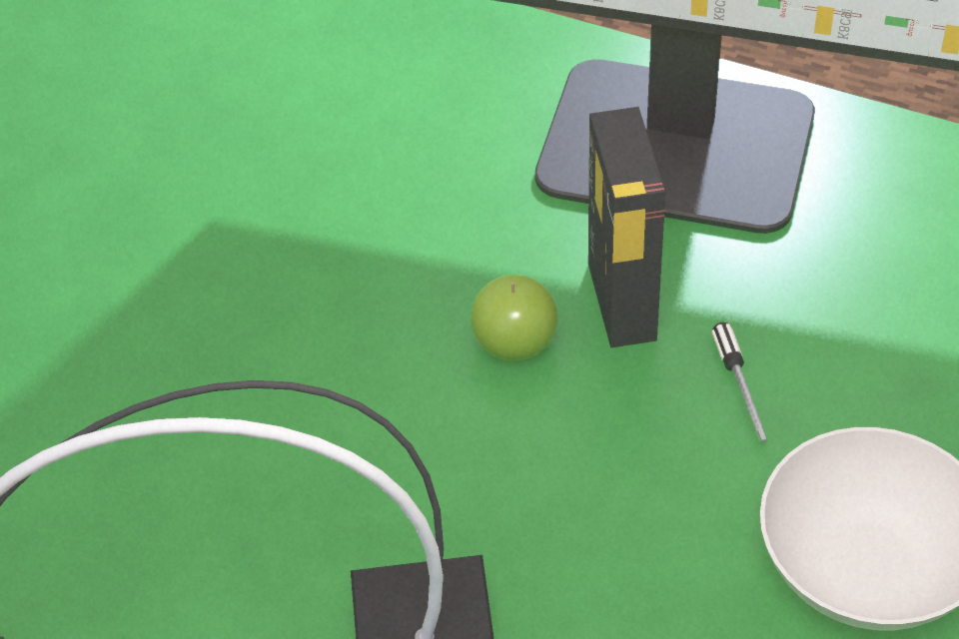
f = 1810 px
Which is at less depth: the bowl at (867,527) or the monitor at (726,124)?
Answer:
the bowl
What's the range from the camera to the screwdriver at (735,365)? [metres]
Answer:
1.39 metres
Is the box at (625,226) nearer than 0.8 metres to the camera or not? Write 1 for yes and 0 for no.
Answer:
0
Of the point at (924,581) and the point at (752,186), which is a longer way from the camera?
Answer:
the point at (752,186)
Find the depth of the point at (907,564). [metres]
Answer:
1.28 metres
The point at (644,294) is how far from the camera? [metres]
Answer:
1.38 metres
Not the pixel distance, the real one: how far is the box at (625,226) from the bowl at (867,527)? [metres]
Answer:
0.28 metres
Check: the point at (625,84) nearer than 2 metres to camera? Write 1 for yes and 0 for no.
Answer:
1
